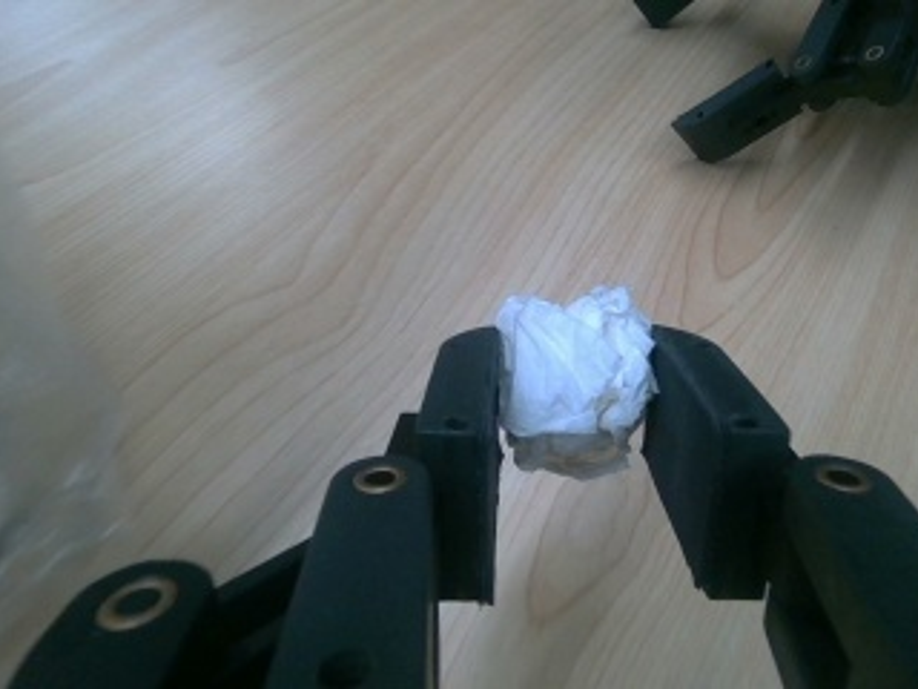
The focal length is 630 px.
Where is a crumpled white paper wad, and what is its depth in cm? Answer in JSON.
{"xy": [572, 377], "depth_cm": 9.3}
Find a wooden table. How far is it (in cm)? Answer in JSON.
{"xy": [259, 216], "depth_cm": 21.7}
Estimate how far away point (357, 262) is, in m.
0.207
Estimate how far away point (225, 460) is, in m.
0.169
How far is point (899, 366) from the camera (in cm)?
19.5
